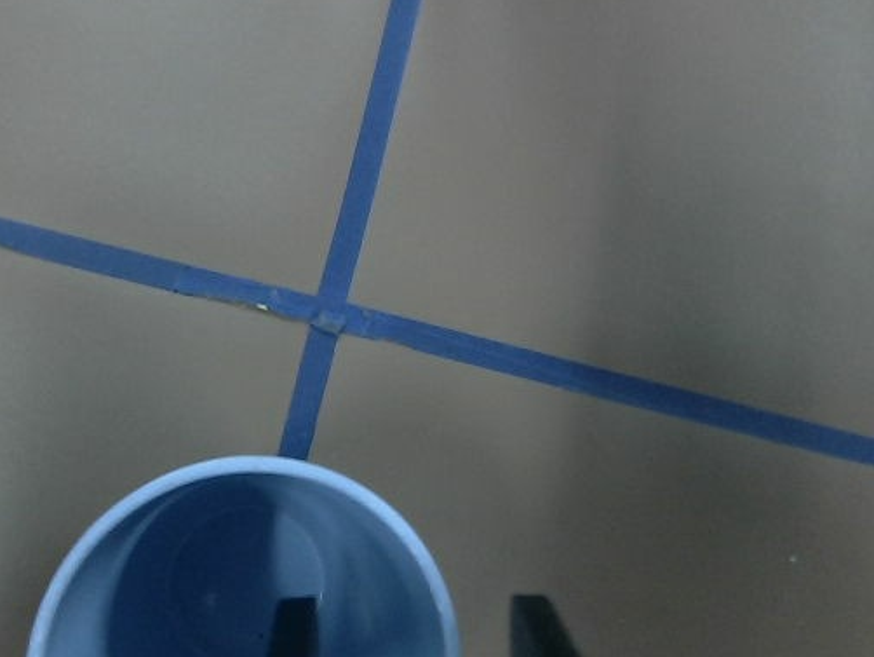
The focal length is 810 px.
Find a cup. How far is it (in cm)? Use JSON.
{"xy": [155, 617], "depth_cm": 22.9}
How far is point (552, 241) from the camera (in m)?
0.282
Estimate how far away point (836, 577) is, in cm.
28.3
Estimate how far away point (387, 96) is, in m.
0.279
